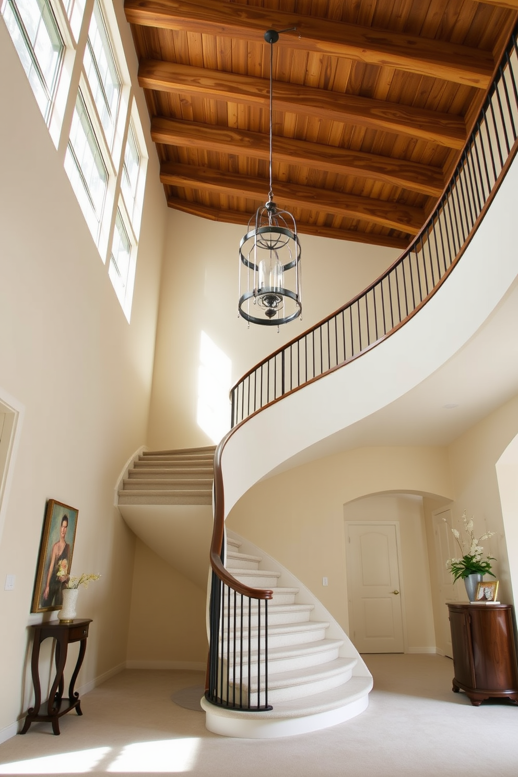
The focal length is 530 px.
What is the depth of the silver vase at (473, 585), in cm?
550.0
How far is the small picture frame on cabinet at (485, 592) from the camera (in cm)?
535.9
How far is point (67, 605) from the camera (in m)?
4.156
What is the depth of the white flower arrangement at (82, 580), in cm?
437.5
